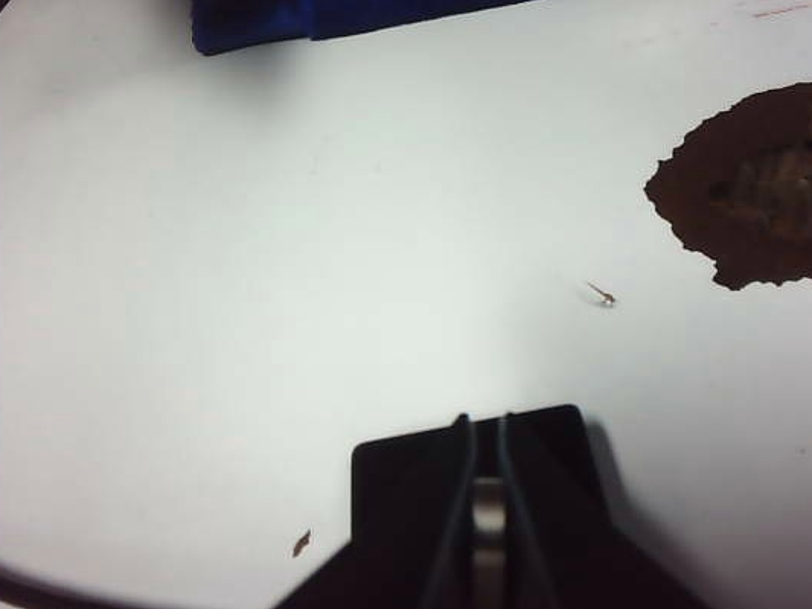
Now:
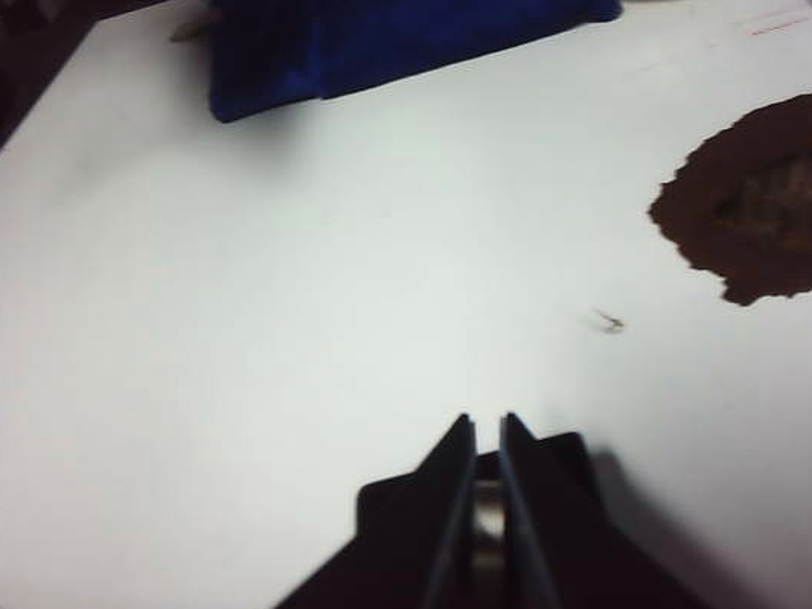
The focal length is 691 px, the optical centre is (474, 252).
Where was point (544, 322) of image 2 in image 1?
[536, 291]
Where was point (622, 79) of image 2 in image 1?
[623, 50]
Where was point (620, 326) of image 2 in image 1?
[612, 301]
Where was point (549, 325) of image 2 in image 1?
[541, 294]
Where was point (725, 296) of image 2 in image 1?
[716, 279]
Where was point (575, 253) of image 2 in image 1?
[569, 224]
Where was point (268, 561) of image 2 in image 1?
[252, 511]
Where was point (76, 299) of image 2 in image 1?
[46, 229]
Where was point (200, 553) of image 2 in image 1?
[181, 500]
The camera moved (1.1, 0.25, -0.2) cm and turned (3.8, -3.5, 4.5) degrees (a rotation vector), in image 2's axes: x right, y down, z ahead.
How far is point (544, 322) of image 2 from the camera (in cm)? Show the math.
In image 1: (536, 291)
Lens distortion: small
With the camera's turn undone = (536, 291) rotated by (-3.8, 3.5, -4.5) degrees = (584, 331)
Disparity in x = 584 - 544 = 40 px
Pixels from centre = 584 - 474 = 110 px
Depth = (focal length * move right - pixels from centre * move ahead) / disparity = (691 * 1.1 - 110 * (-0.2)) / 40 = (760.1 - (-22)) / 40 = 782.1 / 40 = 19.6 cm
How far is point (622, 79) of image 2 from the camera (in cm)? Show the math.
In image 1: (623, 50)
Lens distortion: small
With the camera's turn undone = (623, 50) rotated by (-3.8, 3.5, -4.5) degrees = (650, 84)
Disparity in x = 650 - 622 = 28 px
Pixels from centre = 650 - 474 = 176 px
Depth = (focal length * move right - pixels from centre * move ahead) / disparity = (691 * 1.1 - 176 * (-0.2)) / 28 = (760.1 - (-35.2)) / 28 = 795.3 / 28 = 28.4 cm
